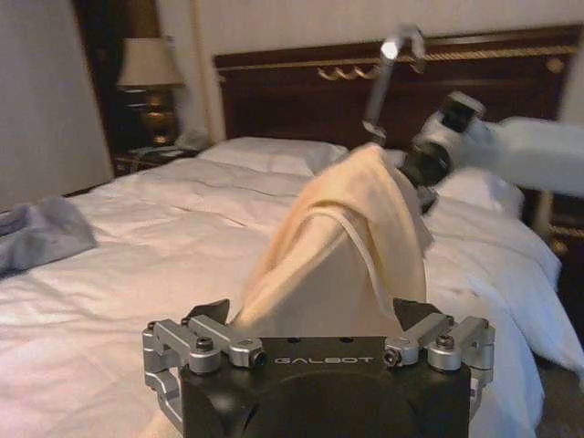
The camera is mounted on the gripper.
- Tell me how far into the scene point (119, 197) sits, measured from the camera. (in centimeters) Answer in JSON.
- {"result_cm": 163.1}
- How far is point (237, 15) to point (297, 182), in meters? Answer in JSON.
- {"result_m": 1.464}
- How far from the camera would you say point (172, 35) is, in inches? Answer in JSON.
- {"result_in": 102.8}
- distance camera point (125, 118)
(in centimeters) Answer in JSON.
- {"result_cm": 349.4}
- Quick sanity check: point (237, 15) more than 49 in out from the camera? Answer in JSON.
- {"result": true}
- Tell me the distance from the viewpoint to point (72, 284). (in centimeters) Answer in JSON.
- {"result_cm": 91.4}
